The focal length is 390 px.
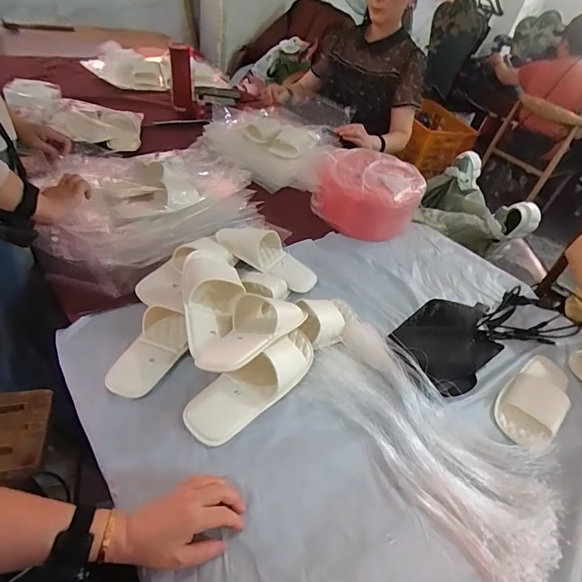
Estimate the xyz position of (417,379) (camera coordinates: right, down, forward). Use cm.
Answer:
(21.0, 14.8, 65.3)

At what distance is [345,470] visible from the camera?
1.865ft

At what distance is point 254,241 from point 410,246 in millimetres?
446

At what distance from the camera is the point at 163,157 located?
41.60 inches

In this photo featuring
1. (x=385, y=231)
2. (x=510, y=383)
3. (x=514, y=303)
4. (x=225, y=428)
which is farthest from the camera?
(x=385, y=231)

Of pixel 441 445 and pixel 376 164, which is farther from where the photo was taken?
pixel 376 164

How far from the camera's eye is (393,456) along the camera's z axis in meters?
0.587

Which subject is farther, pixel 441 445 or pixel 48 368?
pixel 48 368

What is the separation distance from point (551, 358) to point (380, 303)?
13.96 inches

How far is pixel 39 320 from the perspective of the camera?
0.853 metres

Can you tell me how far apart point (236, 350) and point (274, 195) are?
66.9cm

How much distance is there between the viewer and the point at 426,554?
501 millimetres

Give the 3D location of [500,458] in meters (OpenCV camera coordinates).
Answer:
(0.322, 0.258, 0.603)

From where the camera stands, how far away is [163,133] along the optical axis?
1.343 m

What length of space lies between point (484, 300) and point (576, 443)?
0.353 metres

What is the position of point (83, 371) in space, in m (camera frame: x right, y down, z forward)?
(-0.330, 0.128, 0.622)

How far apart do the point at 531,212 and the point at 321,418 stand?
1037 mm

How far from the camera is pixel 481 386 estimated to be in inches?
28.31

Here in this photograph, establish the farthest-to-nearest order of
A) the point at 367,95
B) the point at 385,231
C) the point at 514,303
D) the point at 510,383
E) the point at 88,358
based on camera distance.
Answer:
1. the point at 367,95
2. the point at 385,231
3. the point at 514,303
4. the point at 510,383
5. the point at 88,358

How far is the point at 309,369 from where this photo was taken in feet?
2.201

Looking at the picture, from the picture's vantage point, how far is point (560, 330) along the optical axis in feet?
2.810

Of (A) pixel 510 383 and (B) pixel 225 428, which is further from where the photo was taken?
(A) pixel 510 383

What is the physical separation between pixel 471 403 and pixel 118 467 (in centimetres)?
56.8
